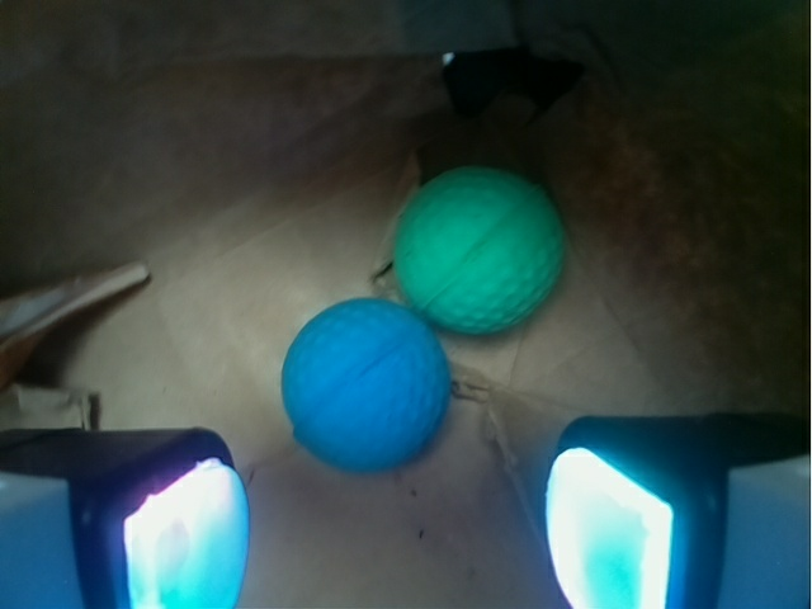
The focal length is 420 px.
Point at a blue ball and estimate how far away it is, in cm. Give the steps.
Position in the image: (364, 371)
Opposite edges: (366, 298), (366, 470)
Size in the image = 470 - 298 = 172 px
True size ~ 3.8 cm
Depth = focal length * true size / size in the image = 420 * 3.8 / 172 = 9.3 cm
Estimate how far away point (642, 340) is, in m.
0.115
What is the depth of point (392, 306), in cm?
9.8
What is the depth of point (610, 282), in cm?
11.7
